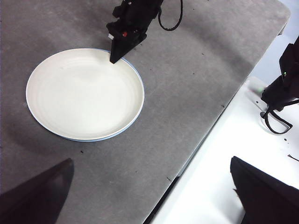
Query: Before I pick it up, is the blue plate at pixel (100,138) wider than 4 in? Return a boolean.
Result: true
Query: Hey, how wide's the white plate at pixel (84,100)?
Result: Approximately 8.4 in.
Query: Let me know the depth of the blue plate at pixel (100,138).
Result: Estimated at 14.5 in.
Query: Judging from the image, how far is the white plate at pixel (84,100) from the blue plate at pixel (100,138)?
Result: Close to 3.5 in.
